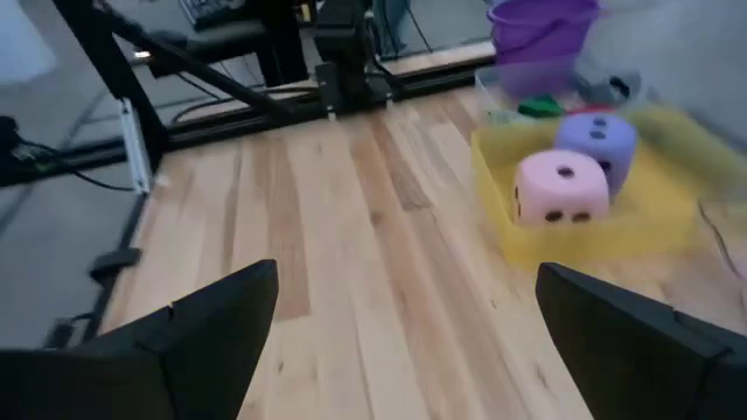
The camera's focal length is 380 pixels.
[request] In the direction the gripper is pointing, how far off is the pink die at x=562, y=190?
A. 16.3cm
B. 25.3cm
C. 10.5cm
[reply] B. 25.3cm
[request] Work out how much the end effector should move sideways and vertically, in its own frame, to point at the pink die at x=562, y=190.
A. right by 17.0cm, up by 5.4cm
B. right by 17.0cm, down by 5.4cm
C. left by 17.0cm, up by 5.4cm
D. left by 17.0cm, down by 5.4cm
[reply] B. right by 17.0cm, down by 5.4cm
